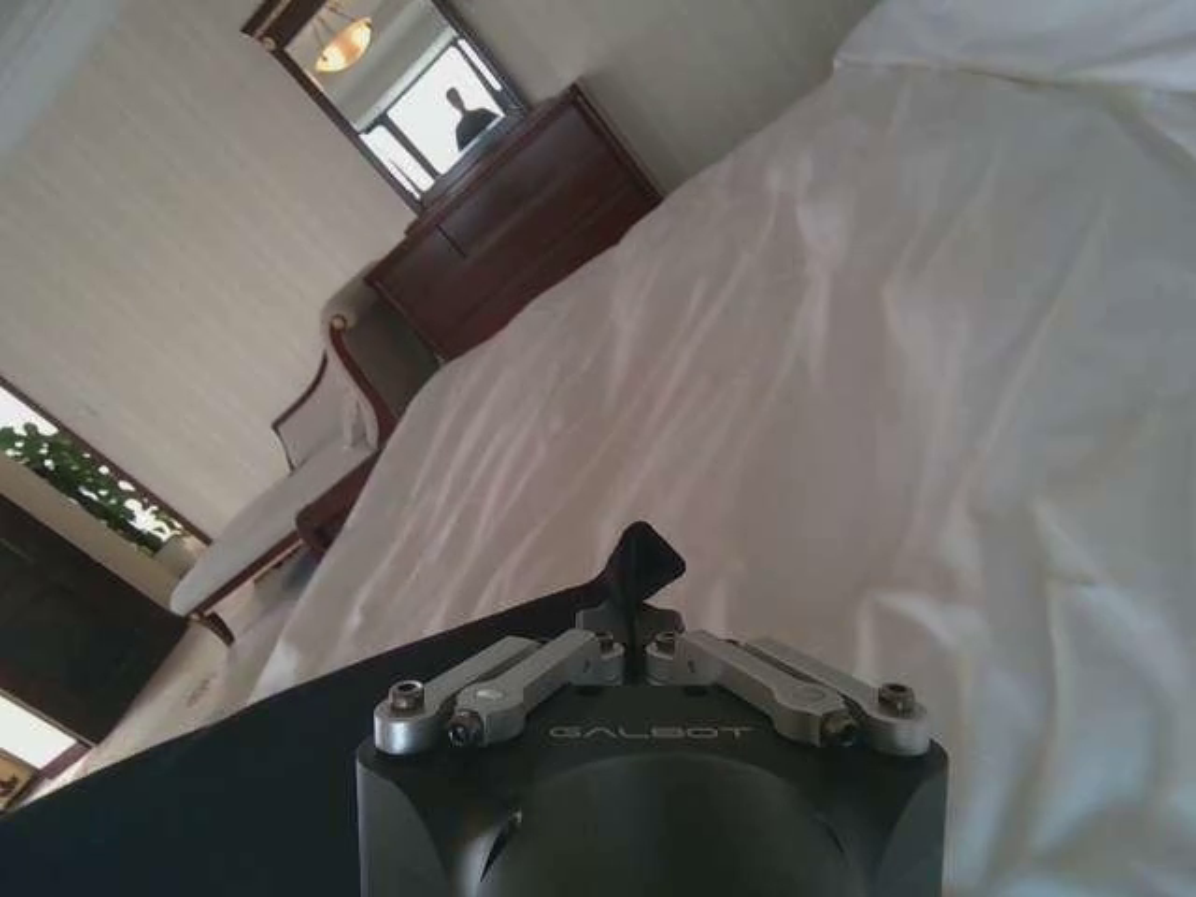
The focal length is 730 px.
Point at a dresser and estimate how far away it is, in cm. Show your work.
Position in the image: (550, 197)
Endpoints: (405, 316), (616, 140)
Size in the image = √((616 - 405)² + (316 - 140)²) = 275 px
True size ≈ 111.2 cm
Distance = focal length × true size / size in the image = 730 × 111.2 / 275 = 295.2 cm
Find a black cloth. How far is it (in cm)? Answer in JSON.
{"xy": [475, 120], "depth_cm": 311.5}
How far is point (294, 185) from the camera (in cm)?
328.8
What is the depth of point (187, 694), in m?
3.605
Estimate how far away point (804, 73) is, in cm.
302.8
